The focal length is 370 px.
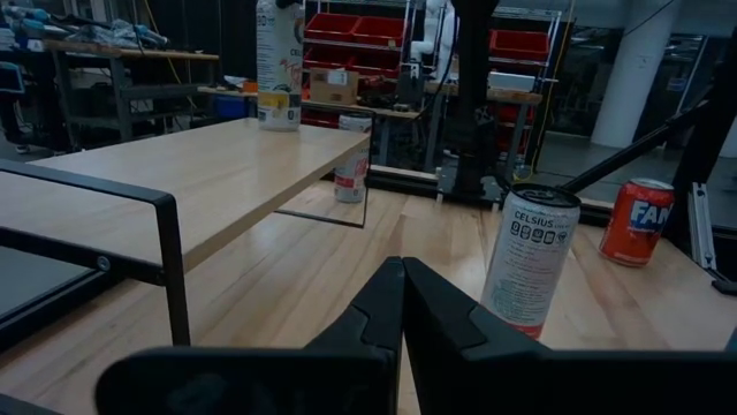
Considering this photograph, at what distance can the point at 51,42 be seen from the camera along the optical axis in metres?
2.569

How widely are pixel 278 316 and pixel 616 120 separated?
4.693 m

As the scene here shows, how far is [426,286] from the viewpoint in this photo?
0.272 ft

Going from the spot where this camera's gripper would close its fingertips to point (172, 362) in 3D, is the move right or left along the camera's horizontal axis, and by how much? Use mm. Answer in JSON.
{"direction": "left", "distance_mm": 29}

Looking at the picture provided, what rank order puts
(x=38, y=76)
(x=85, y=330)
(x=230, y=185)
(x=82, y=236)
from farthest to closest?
1. (x=38, y=76)
2. (x=85, y=330)
3. (x=230, y=185)
4. (x=82, y=236)

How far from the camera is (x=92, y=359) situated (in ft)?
0.990

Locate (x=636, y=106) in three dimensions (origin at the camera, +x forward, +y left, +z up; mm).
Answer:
(3929, -2827, 1110)

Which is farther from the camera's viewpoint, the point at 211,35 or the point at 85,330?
the point at 211,35

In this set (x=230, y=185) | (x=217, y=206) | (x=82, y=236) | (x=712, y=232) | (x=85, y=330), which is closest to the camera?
(x=82, y=236)

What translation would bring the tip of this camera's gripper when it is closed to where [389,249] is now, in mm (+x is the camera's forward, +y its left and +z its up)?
(422, -17, -36)

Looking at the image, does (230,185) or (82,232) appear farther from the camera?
(230,185)

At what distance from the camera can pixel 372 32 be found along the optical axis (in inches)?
131.77

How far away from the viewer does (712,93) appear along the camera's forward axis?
0.596 m

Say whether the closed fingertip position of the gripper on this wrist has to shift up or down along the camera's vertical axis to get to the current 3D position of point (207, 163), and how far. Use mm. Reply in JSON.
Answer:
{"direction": "up", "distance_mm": 62}

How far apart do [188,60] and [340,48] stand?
1.372m

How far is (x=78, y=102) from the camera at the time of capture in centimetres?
278.8

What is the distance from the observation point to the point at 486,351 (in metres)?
0.056

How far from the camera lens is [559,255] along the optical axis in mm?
294

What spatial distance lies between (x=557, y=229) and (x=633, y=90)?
183.51 inches

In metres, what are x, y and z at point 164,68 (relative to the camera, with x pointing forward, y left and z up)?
(3.208, 1.796, 1.235)

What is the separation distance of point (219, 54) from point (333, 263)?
3.813m

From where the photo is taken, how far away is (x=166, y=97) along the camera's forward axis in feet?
9.911

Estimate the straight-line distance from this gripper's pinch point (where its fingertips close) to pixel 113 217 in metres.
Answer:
0.192

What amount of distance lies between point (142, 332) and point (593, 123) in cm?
479.3

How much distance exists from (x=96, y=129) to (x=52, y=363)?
3.378 metres

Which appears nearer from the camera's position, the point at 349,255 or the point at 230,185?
the point at 230,185

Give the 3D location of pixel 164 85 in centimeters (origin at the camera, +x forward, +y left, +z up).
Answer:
(310.0, 173.4, 104.8)
